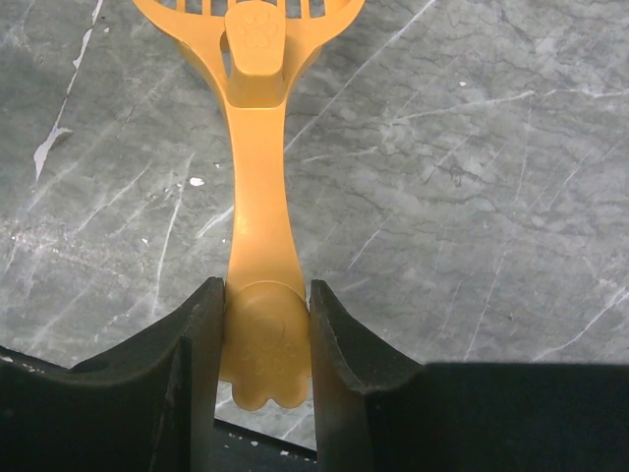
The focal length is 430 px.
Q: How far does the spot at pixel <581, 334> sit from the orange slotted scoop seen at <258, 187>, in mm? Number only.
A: 267
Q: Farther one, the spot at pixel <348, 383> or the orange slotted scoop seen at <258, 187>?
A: orange slotted scoop seen at <258, 187>
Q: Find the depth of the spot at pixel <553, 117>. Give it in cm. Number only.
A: 27.9
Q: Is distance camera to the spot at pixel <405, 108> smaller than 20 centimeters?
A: No.
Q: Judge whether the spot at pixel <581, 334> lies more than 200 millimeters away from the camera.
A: Yes.
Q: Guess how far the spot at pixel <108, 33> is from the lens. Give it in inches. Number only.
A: 9.0
